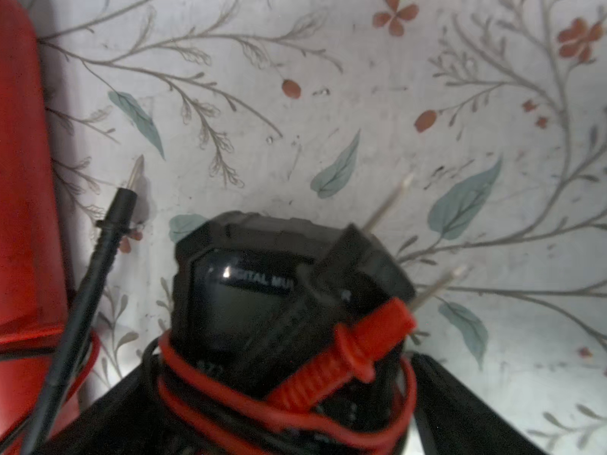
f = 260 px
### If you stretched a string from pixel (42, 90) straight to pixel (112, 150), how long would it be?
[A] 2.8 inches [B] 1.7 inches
B

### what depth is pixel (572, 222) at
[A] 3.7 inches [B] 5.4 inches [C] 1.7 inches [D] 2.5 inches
A

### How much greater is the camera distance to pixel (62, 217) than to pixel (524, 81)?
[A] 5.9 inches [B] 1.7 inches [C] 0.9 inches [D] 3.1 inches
C

